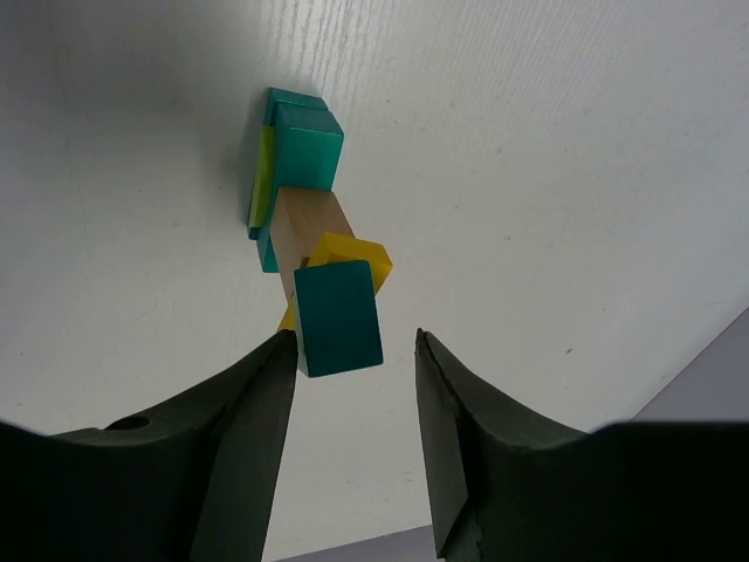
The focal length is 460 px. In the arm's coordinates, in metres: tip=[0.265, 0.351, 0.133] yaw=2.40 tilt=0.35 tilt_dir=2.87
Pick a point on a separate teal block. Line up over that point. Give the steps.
Separate teal block: at (336, 309)
Spot straight below the gripper: (355, 339)
Error right in the picture ≈ -0.004 m
Error up in the picture ≈ 0.009 m
Picture right, in the arm's axes = (cos(yaw), sin(yaw)) = (cos(2.40), sin(2.40)) = (-0.737, 0.675)
Picture up, in the arm's axes = (-sin(yaw), cos(yaw)) = (-0.675, -0.737)
Move = error right × picture right + error up × picture up = -0.004 × (-0.737, 0.675) + 0.009 × (-0.675, -0.737) = (-0.003, -0.009) m
Goal = tip + move = (0.265, 0.351) + (-0.003, -0.009) = (0.262, 0.342) m
Length of the move = √((-0.003)² + (-0.009)²) = 0.009 m
Already lined up (within 0.02 m)? 0.009 < 0.02, so yes
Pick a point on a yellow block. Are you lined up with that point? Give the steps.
Yellow block: at (334, 248)
Spot straight below the gripper: (355, 339)
Error right in the picture ≈ 0.000 m
Error up in the picture ≈ 0.021 m
Picture right, in the arm's axes = (cos(yaw), sin(yaw)) = (cos(2.40), sin(2.40)) = (-0.737, 0.675)
Picture up, in the arm's axes = (-sin(yaw), cos(yaw)) = (-0.675, -0.737)
Move = error right × picture right + error up × picture up = 0.000 × (-0.737, 0.675) + 0.021 × (-0.675, -0.737) = (-0.014, -0.015) m
Goal = tip + move = (0.265, 0.351) + (-0.014, -0.015) = (0.251, 0.336) m
Length of the move = √((-0.014)² + (-0.015)²) = 0.021 m
Lined up (within 0.02 m)? 0.021 ≥ 0.02, so no
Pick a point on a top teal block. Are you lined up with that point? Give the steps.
Top teal block: at (276, 96)
Spot straight below the gripper: (355, 339)
Error right in the picture ≈ -0.003 m
Error up in the picture ≈ 0.042 m
Picture right, in the arm's axes = (cos(yaw), sin(yaw)) = (cos(2.40), sin(2.40)) = (-0.737, 0.675)
Picture up, in the arm's axes = (-sin(yaw), cos(yaw)) = (-0.675, -0.737)
Move = error right × picture right + error up × picture up = -0.003 × (-0.737, 0.675) + 0.042 × (-0.675, -0.737) = (-0.026, -0.033) m
Goal = tip + move = (0.265, 0.351) + (-0.026, -0.033) = (0.239, 0.318) m
Length of the move = √((-0.026)² + (-0.033)²) = 0.042 m
Lined up (within 0.02 m)? 0.042 ≥ 0.02, so no
